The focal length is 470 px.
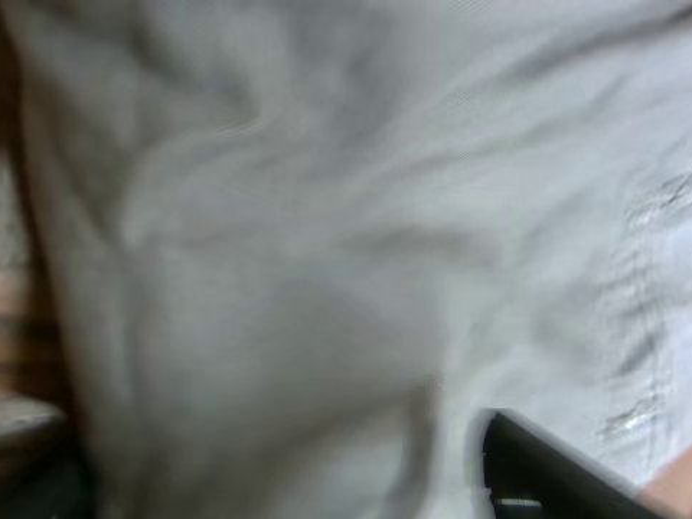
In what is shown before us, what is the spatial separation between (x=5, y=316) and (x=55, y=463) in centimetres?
2.6

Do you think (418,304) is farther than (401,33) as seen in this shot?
Yes

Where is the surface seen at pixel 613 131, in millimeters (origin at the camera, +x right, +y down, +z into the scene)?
(98, -47, 180)

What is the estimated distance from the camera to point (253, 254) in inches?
3.74

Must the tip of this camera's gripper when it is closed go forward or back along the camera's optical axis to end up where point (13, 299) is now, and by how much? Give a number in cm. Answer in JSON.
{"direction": "back", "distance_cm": 2.1}

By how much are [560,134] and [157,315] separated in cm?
13.7

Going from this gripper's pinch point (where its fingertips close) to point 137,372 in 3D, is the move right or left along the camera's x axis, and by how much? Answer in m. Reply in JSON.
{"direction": "left", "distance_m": 0.031}

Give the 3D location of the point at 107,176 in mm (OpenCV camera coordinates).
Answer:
(-40, -14, 76)

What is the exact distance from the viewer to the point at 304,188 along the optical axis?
3.90 inches

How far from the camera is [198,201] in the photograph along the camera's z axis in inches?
3.37

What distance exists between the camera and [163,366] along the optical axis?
8.7 cm

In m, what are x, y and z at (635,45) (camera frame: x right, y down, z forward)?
(0.103, -0.077, 0.174)

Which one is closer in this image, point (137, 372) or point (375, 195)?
point (137, 372)

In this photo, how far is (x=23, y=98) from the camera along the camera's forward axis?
0.221 feet

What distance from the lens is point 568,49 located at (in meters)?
0.149

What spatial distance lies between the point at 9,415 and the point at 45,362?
11 millimetres

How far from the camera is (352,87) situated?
102 mm

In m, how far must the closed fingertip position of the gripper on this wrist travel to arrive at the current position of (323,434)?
0.026

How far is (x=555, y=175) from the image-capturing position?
16.2 cm

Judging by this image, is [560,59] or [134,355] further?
[560,59]

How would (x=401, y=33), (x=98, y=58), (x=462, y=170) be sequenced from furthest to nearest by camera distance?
1. (x=462, y=170)
2. (x=401, y=33)
3. (x=98, y=58)

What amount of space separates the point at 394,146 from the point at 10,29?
0.077 metres

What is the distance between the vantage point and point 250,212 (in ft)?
0.304

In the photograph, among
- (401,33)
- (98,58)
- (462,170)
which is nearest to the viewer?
(98,58)

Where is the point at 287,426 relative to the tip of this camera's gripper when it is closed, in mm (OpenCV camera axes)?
(-6, 6, 15)

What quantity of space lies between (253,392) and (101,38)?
0.074m

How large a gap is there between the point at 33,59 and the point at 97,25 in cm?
1.1
